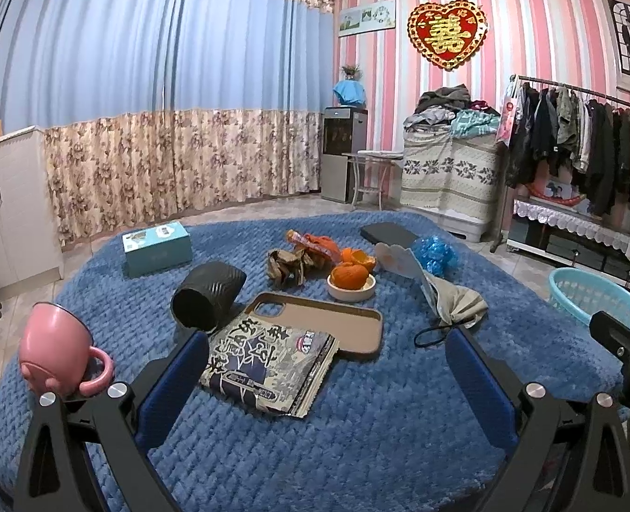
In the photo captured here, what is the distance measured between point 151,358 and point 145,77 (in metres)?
2.423

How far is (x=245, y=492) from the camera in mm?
135

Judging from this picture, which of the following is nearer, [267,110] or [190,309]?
[190,309]

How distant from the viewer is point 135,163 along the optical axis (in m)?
1.916

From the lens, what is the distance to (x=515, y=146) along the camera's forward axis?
153.3cm

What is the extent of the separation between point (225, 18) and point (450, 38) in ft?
6.987

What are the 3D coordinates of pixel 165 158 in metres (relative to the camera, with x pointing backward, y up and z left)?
(-2.108, 0.812, 1.262)

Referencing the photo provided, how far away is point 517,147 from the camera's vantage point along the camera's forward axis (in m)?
1.510

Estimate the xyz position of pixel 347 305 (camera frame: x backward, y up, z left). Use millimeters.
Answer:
(-326, -57, -37)

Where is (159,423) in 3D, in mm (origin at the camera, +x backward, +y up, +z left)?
(-66, -49, 46)

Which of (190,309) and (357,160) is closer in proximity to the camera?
(190,309)

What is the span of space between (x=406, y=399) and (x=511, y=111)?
2137 mm

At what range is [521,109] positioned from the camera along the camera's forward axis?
4.668ft

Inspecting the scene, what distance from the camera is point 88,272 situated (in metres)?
0.375

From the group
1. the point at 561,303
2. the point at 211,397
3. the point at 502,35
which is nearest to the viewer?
the point at 211,397

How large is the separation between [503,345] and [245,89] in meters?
2.844

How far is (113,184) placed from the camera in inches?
72.94

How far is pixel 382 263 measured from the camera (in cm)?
42.1

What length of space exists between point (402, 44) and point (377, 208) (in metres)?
1.795

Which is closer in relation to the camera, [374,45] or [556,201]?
[556,201]

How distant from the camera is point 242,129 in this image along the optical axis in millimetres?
2533

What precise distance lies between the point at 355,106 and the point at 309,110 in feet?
1.685

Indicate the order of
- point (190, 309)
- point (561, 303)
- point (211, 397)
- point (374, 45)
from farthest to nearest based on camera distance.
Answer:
point (374, 45)
point (561, 303)
point (190, 309)
point (211, 397)
